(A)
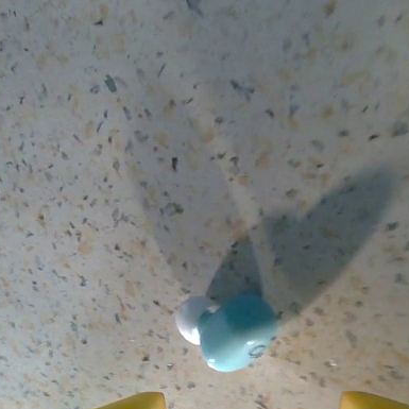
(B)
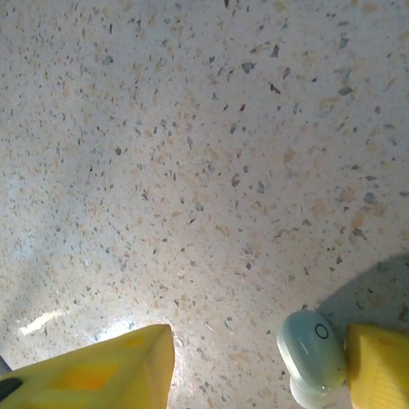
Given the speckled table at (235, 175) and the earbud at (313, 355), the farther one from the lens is the speckled table.
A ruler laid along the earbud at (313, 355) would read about 2.7cm.
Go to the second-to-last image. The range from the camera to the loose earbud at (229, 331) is 9.7cm.
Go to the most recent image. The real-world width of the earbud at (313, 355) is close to 1.5cm.
